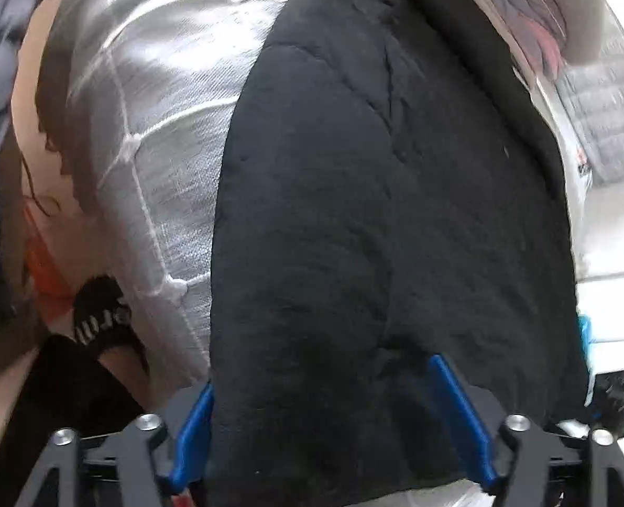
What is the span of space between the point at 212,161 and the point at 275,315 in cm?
5.3

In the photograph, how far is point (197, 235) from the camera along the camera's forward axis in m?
0.095

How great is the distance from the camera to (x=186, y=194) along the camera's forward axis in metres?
0.094

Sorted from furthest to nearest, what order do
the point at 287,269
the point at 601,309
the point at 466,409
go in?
the point at 601,309, the point at 287,269, the point at 466,409

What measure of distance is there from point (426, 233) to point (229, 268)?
0.338 feet

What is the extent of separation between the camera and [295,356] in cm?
9.4

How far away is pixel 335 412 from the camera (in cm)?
9.8

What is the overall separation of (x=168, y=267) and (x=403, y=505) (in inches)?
6.00

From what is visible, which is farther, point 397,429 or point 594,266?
point 594,266

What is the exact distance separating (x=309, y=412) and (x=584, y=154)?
2.023m

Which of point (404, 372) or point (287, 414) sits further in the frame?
point (404, 372)

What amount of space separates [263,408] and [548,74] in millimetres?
1052

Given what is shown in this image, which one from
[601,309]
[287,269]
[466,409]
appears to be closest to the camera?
[466,409]

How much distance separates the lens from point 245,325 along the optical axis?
0.091 m

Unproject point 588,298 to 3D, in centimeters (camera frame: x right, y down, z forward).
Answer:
(177.9, 25.8, 149.1)

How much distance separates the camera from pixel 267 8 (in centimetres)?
12.1

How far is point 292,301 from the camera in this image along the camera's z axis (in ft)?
0.321

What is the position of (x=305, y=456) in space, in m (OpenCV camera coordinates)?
(-0.003, 0.067, 0.091)

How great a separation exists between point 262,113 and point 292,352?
0.272 feet

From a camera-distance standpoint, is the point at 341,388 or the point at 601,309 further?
the point at 601,309

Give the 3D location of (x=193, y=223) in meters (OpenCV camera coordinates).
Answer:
(-0.037, -0.010, 0.095)

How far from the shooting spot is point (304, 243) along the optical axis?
105mm

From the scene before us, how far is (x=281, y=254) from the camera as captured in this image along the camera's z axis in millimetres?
100
